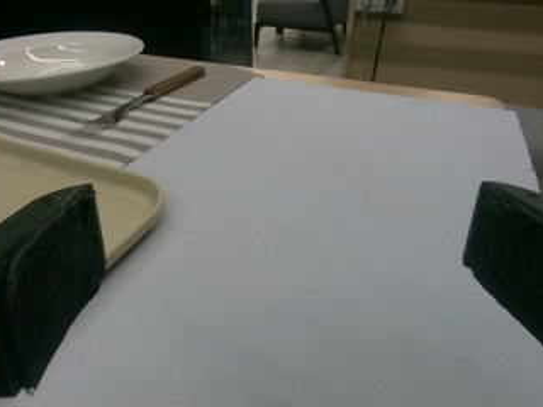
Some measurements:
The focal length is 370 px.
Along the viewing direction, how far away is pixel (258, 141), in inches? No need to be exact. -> 12
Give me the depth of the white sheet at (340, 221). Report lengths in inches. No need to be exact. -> 9
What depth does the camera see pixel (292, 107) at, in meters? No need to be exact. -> 0.38
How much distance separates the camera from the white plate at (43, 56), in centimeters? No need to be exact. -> 47
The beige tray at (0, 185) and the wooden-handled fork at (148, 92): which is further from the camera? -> wooden-handled fork
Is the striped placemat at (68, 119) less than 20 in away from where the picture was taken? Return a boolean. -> true
